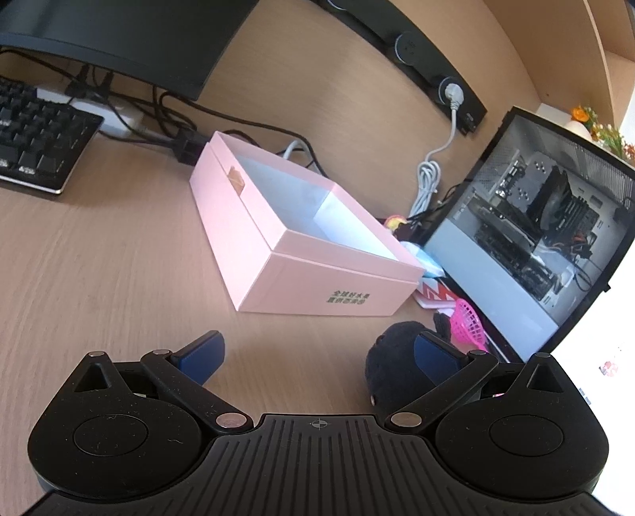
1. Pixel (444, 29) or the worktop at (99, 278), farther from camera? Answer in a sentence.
Between pixel (444, 29) and the worktop at (99, 278), the one lying at greater depth is pixel (444, 29).
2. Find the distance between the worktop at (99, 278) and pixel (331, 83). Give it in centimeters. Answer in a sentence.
The estimated distance from pixel (331, 83) to the worktop at (99, 278) is 43.7 centimeters.
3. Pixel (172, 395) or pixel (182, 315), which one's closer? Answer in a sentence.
Of pixel (182, 315) and pixel (172, 395), the camera is closer to pixel (172, 395).
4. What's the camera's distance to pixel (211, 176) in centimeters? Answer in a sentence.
Pixel (211, 176) appears at a camera distance of 26.3 centimeters.
